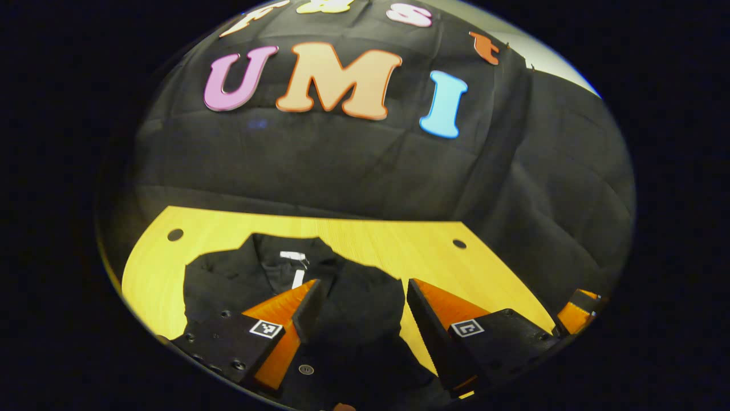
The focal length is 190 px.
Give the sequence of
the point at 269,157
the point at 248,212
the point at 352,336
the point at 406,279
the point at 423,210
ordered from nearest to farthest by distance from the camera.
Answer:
the point at 352,336 < the point at 406,279 < the point at 269,157 < the point at 248,212 < the point at 423,210

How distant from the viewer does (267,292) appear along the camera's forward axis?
0.729 ft

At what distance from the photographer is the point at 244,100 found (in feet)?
1.195

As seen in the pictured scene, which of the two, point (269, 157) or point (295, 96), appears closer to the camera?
point (295, 96)

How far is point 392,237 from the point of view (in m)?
0.471

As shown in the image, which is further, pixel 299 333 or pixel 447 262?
pixel 447 262

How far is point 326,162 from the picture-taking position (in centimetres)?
51.2

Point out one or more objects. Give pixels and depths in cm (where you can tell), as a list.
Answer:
- wooden table [433,257]: 41.4 cm
- white tag [292,256]: 31.5 cm
- small round button [306,369]
- garment [274,285]: 24.4 cm

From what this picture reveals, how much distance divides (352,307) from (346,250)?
0.533ft

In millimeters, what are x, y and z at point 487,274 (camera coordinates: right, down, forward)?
(326, 202, 369)

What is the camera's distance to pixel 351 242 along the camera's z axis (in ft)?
1.373

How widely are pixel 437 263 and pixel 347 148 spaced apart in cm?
42.7

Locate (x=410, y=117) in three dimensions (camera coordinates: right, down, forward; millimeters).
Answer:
(136, -306, 466)

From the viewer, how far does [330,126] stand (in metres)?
0.460

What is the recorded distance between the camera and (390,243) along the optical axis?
0.445m

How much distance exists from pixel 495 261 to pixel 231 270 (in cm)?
66.5

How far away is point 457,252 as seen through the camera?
0.448 metres

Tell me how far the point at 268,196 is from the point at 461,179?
68.6cm
